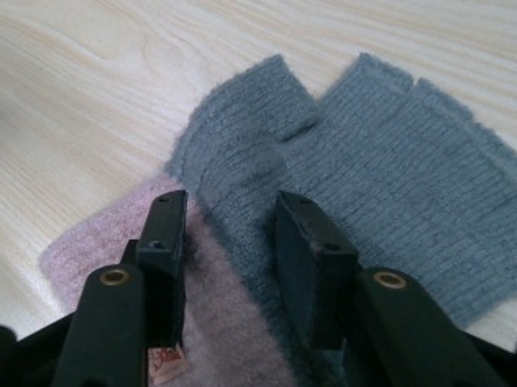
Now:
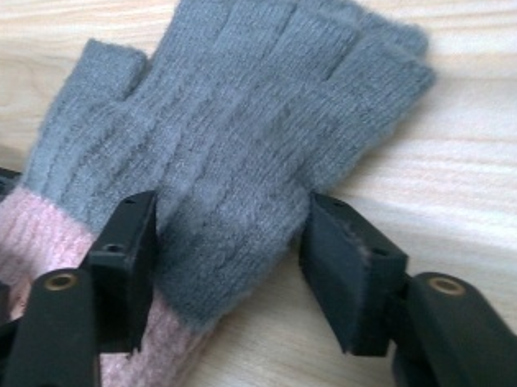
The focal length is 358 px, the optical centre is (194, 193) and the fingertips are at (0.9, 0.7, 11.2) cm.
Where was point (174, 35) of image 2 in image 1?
[328, 103]
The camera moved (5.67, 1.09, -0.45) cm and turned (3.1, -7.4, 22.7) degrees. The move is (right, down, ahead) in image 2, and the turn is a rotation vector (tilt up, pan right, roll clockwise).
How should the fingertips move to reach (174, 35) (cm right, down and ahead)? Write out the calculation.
Match in image 1: (328, 103)
Lens distortion: small
Without the rotation = (328, 103) rotated by (-3.1, 7.4, -22.7) degrees = (336, 64)
Parallax in x = 336 − 174 = 162 px
Pixels from centre = 336 − 194 = 142 px
Depth = (focal length × move right − pixels from centre × move ahead) ÷ parallax = (358 × 5.67 − 142 × (-0.45)) ÷ 162 = (2029.86 − (-63.9)) ÷ 162 = 2093.76 ÷ 162 = 12.9 cm
Right of the camera = (x − centre x) × depth ÷ focal length = (174 − 194) × 12.9 ÷ 358 = -0.7 cm
Down from the camera = (y − centre y) × depth ÷ focal length = (35 − 193) × 12.9 ÷ 358 = -5.7 cm
From the fingertips = (right, down, depth) − fingertips = (-0.7, -5.7, 12.9) − (0.9, 0.7, 11.2) = (-1.6, -6.4, 1.7) cm
Between the fingers? no
